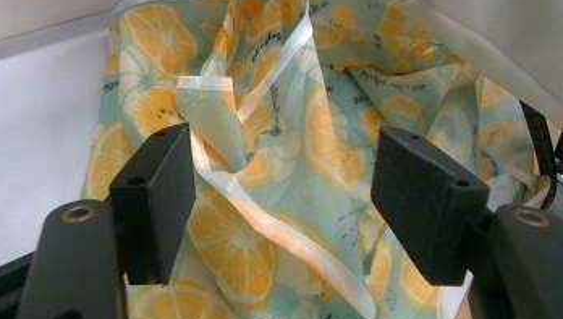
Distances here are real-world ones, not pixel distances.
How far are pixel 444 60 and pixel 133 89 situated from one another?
21.3 centimetres

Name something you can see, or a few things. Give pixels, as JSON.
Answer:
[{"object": "pale ribbon", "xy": [274, 225]}]

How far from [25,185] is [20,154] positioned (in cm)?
1.7

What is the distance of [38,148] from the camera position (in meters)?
0.167

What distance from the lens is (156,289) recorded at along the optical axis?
13.6cm

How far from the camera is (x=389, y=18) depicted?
9.18 inches

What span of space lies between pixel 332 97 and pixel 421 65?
6.7 cm

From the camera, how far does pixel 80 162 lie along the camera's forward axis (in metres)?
0.171

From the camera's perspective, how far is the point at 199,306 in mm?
138

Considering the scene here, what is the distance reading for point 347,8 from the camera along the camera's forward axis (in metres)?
0.223

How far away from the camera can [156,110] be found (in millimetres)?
151

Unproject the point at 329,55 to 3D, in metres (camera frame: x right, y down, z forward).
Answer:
(0.034, -0.075, 0.257)

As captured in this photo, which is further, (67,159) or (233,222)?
(67,159)

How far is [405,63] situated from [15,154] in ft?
0.818

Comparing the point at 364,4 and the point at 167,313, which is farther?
the point at 364,4

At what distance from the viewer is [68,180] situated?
0.538ft

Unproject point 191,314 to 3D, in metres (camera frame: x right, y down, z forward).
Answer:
(-0.035, 0.061, 0.136)

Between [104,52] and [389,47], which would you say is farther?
[389,47]
